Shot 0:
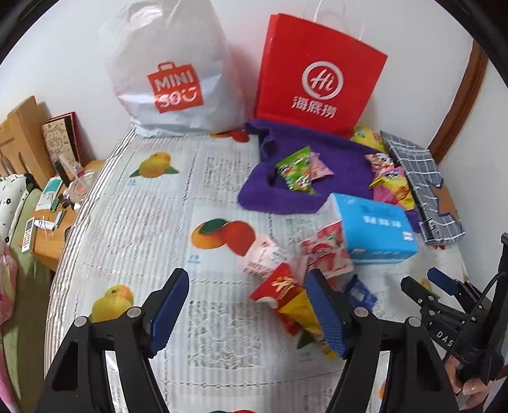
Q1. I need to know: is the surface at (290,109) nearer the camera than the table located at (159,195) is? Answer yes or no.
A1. no

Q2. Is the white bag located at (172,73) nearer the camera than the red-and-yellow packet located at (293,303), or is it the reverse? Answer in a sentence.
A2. The red-and-yellow packet is the nearer one.

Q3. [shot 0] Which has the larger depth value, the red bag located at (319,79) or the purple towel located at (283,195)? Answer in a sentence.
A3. The red bag is farther.

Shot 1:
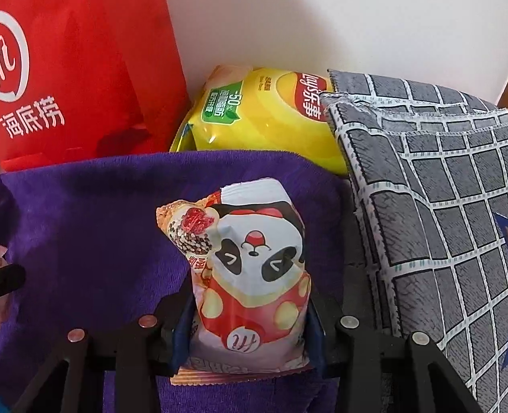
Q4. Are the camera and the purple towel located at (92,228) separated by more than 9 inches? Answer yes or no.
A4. no

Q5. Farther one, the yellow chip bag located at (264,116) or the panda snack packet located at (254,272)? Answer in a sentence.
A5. I think the yellow chip bag.

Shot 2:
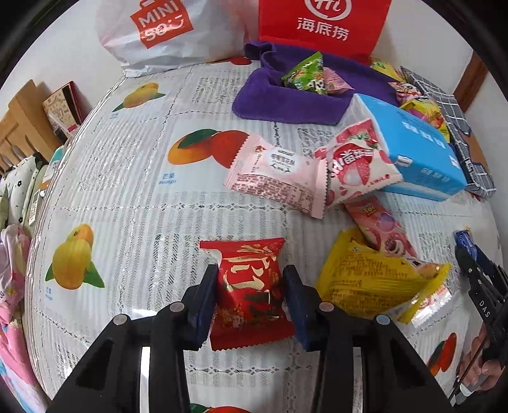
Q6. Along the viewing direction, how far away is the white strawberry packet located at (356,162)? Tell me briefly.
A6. About 5.0 inches.

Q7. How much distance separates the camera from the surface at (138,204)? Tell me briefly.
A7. Depth: 5.7 inches.

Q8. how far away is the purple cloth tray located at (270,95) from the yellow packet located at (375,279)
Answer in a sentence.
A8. I get 7.2 inches.

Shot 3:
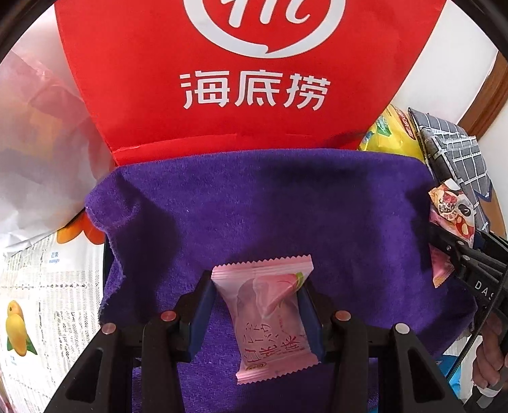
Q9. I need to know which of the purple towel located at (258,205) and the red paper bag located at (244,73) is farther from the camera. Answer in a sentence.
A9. That's the purple towel.

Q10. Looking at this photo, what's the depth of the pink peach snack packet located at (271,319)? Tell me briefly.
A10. 4.0 inches.

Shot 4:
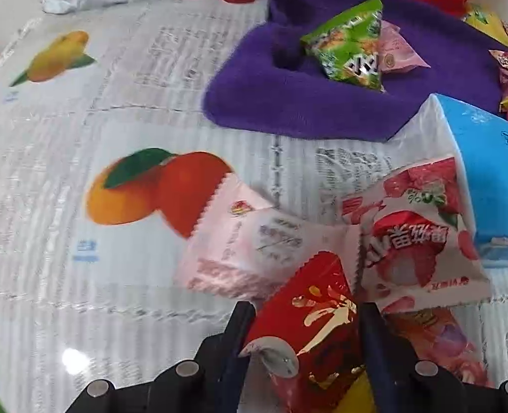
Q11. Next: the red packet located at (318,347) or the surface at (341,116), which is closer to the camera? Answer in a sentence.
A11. Pretty sure it's the red packet located at (318,347).

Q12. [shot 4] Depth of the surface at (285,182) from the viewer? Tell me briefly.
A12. Approximately 6.5 inches.

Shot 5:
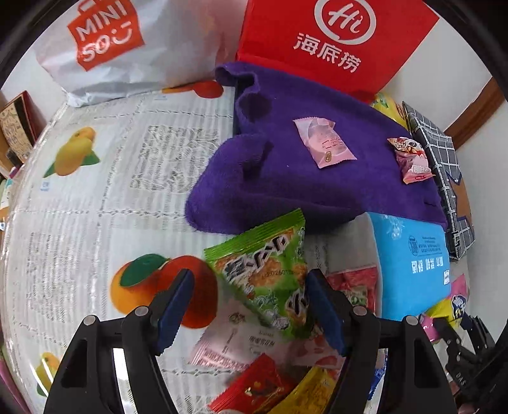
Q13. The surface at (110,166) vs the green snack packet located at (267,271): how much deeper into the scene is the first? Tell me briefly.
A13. Looks like 1.6 inches.

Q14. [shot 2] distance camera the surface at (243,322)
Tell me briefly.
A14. Somewhere near 3.6 inches.

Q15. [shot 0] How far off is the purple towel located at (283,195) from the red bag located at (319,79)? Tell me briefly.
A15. Best guess: 10.1 inches.

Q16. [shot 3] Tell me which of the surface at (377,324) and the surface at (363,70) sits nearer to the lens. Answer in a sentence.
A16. That's the surface at (363,70).

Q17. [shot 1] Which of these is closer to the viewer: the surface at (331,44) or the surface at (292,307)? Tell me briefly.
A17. the surface at (292,307)

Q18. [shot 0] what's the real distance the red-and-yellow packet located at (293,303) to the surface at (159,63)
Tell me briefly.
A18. Best guess: 15.1 inches.

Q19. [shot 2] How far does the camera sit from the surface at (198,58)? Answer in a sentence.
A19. It's about 9.6 inches away.

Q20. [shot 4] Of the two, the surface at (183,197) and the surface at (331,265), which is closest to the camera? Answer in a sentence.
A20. That's the surface at (331,265).

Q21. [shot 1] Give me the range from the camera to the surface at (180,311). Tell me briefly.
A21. Approximately 3.1 inches.

